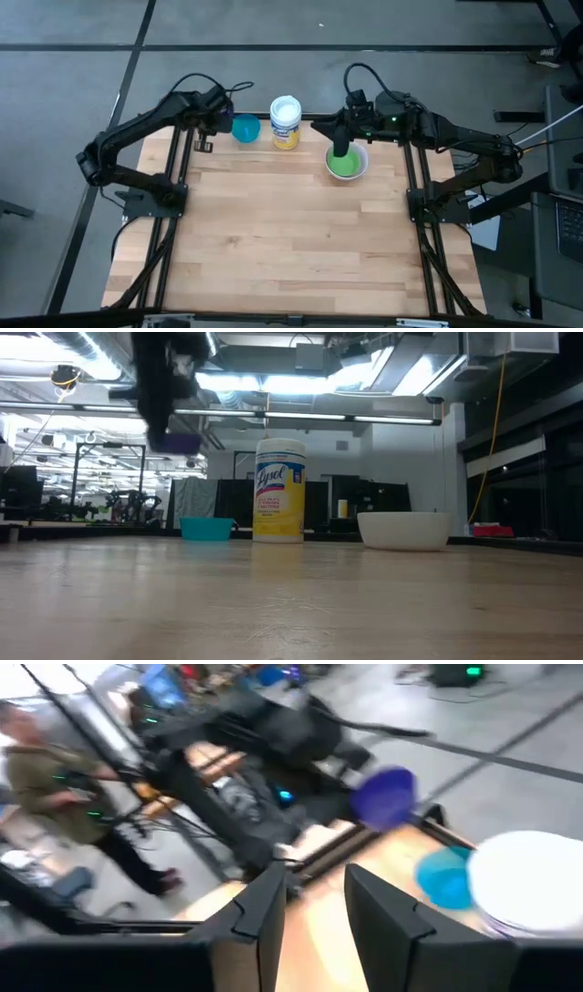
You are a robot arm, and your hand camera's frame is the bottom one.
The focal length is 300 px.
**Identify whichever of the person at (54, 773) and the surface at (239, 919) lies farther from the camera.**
The person at (54, 773)

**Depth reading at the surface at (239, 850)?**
0.617 m

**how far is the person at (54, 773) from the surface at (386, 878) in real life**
1.983 m

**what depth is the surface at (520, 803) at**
1.641 m

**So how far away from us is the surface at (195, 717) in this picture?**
0.425 m

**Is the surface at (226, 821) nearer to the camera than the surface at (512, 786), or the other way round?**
The surface at (226, 821)

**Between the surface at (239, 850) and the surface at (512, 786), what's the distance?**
1.852 m

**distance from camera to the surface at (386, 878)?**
0.622 m

